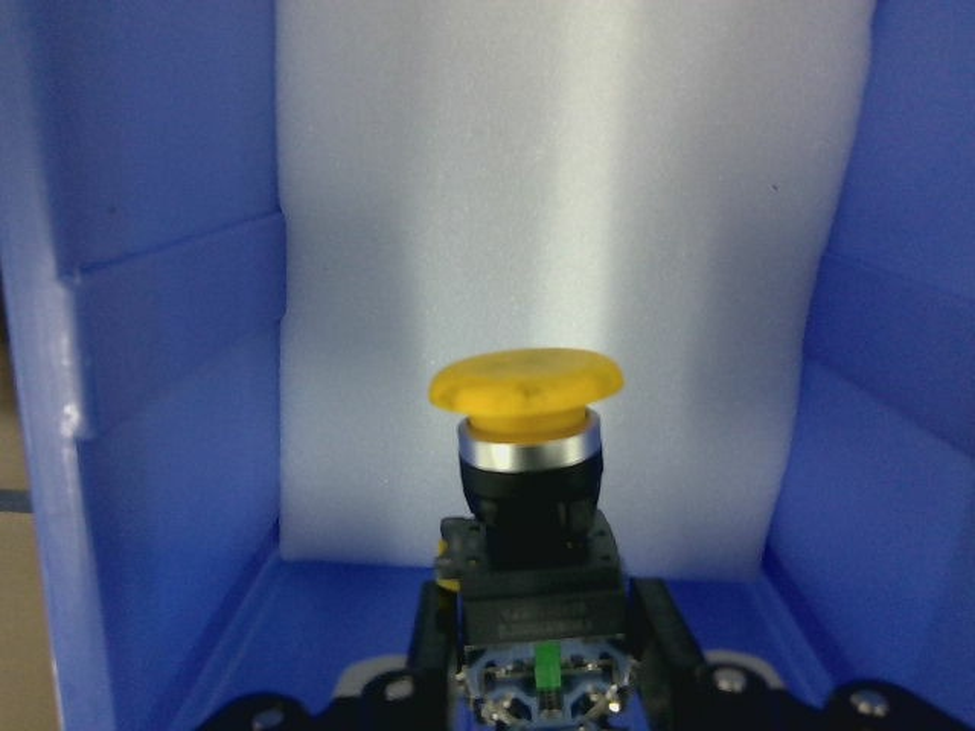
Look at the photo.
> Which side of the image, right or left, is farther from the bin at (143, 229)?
Right
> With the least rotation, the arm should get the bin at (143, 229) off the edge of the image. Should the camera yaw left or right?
Right
